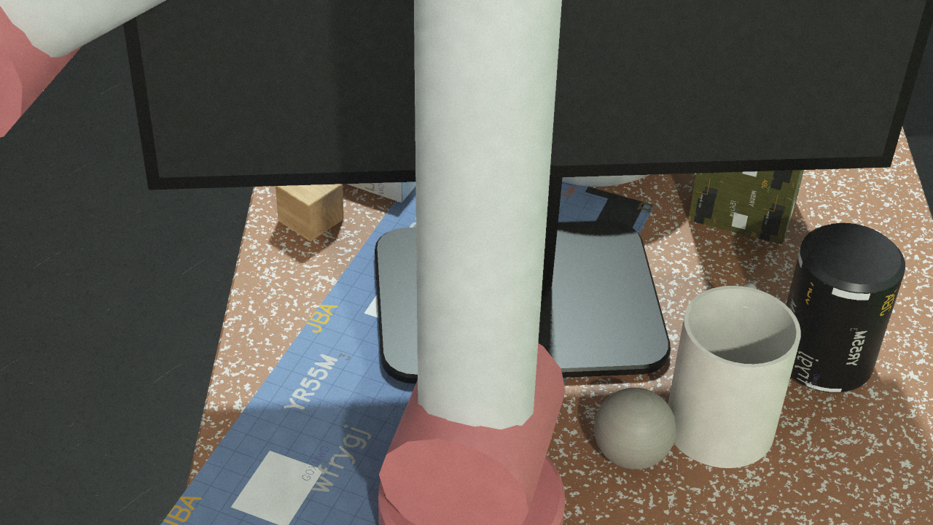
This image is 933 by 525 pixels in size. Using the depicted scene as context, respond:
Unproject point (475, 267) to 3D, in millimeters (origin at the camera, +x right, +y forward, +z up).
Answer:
(5, 762, -3)

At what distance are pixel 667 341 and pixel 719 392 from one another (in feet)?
0.424

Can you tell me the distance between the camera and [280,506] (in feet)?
3.187

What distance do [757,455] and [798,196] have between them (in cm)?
31.0

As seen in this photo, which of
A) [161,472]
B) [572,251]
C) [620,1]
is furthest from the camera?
[161,472]

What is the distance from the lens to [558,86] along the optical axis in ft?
3.236

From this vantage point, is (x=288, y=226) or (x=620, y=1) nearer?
(x=620, y=1)

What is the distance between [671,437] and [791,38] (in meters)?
0.285

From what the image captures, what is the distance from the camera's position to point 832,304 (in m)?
1.006

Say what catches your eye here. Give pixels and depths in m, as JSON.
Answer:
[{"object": "can", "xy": [842, 304], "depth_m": 1.002}, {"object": "mug", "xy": [727, 392], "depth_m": 0.959}]

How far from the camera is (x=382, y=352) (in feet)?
3.510

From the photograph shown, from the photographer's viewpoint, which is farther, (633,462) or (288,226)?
(288,226)

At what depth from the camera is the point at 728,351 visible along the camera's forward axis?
1.038 meters

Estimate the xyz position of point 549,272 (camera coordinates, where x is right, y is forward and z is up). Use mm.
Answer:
(65, 1117, -8)

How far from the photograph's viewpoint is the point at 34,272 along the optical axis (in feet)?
8.000

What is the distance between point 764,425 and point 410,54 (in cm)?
35.2

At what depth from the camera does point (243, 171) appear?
3.321ft

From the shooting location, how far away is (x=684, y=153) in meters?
1.036
